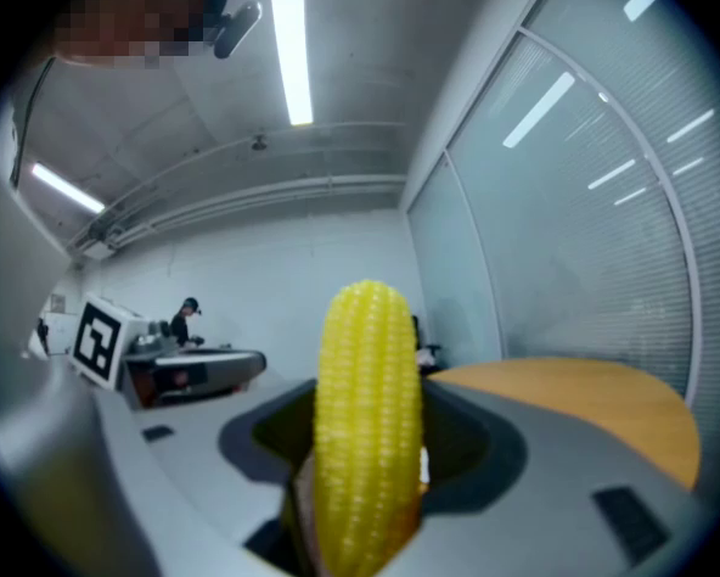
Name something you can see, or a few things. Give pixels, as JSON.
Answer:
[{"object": "yellow corn cob", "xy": [365, 430]}]

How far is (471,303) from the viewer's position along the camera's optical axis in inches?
52.57

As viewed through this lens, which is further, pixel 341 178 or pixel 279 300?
pixel 279 300

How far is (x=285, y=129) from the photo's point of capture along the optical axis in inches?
55.63

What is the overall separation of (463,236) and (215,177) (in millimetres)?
3494

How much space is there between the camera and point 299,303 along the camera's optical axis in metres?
2.294

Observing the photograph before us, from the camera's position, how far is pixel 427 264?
2014 millimetres

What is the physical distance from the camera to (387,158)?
242.7 centimetres

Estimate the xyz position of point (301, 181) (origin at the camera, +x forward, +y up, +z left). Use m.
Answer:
(1.954, 1.261, 0.705)

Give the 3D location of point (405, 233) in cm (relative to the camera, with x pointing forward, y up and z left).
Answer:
(241.3, 76.4, -62.3)

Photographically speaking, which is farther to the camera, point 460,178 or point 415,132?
point 415,132

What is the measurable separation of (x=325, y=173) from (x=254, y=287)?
73.60 inches

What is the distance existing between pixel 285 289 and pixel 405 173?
2157 millimetres

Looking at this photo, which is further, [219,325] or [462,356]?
[219,325]

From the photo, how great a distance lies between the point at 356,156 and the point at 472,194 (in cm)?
199.4

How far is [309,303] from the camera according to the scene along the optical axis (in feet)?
7.536

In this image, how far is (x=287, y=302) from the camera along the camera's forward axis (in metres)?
2.292

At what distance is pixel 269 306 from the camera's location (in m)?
2.277
